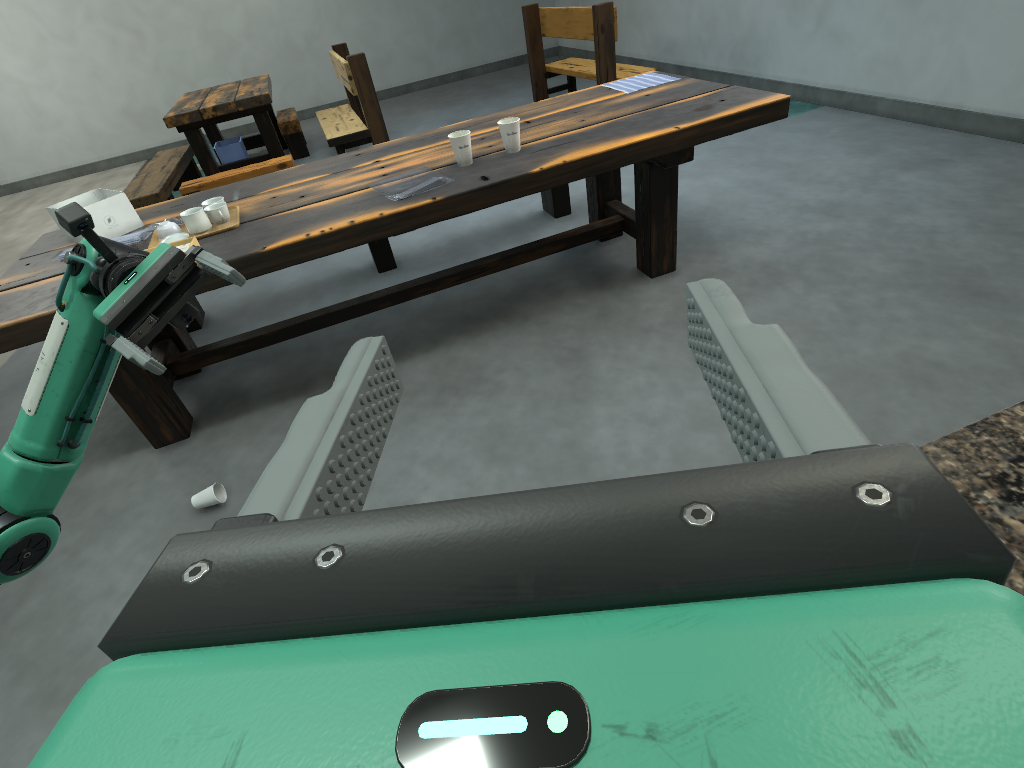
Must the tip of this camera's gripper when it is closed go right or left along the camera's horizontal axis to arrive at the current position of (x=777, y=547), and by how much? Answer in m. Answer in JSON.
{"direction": "right", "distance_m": 0.024}

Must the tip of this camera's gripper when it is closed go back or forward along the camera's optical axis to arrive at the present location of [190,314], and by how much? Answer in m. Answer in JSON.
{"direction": "forward", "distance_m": 0.483}

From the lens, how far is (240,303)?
335.3cm

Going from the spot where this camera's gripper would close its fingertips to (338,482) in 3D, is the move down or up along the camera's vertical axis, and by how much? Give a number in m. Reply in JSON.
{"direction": "down", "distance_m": 0.035}

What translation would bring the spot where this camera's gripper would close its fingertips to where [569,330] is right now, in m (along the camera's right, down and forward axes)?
(0.258, -0.233, 2.367)

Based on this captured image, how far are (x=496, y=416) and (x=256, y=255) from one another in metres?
1.020

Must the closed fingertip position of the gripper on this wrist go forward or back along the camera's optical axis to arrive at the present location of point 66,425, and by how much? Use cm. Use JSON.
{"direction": "forward", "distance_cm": 51.4}

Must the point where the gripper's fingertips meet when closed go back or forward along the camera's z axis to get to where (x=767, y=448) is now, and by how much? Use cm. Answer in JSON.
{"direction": "back", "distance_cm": 6.6}

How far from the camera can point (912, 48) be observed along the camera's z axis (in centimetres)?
369.7

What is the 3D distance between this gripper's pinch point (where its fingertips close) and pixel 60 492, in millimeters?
817

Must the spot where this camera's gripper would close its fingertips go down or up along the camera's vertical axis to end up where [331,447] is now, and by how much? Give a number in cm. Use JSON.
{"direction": "down", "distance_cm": 2.8}

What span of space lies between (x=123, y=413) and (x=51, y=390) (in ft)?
7.662

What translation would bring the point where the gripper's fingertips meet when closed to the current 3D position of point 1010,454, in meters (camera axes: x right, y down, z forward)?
(0.516, 0.087, 0.412)

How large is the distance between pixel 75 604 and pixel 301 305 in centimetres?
184.8

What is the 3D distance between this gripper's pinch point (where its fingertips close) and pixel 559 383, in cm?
208.7

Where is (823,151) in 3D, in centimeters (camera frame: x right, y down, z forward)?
(210.1, -156.8, 370.5)

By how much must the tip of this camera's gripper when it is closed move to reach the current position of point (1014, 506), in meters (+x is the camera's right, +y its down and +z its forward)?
(0.478, 0.132, 0.366)

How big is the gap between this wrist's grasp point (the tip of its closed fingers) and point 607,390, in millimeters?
2029

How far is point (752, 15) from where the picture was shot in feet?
15.875

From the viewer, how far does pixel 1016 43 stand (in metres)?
3.164
